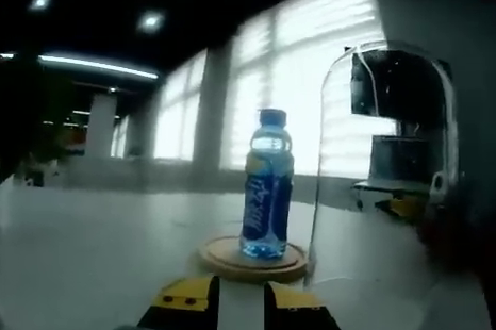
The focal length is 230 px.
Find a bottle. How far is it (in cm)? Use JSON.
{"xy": [269, 169], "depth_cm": 29.5}
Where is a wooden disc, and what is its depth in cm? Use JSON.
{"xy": [221, 257], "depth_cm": 29.4}
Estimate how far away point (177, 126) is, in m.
3.511
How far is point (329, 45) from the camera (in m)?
1.580
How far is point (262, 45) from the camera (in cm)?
219.3
